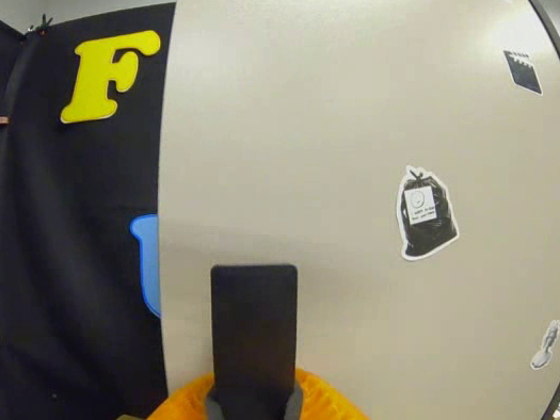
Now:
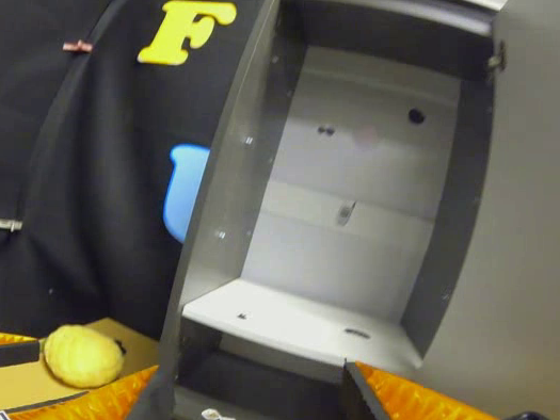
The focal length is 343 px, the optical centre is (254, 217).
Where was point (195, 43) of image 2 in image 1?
[122, 85]
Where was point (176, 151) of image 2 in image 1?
[136, 225]
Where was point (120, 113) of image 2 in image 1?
[58, 189]
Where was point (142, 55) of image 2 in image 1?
[66, 115]
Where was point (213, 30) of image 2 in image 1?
[139, 65]
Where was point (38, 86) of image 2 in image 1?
out of view
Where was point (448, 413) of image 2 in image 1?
on the gripper
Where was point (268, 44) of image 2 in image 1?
hidden
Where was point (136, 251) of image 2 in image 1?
[129, 344]
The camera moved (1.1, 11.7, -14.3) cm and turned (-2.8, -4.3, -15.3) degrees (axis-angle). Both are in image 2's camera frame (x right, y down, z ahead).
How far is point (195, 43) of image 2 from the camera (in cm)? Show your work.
Match in image 1: (122, 85)
Lens distortion: too large to triangulate
Depth ~ 89.5 cm
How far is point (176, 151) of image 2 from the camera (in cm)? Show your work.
Match in image 1: (136, 225)
Lens distortion: too large to triangulate
Depth ~ 88.8 cm
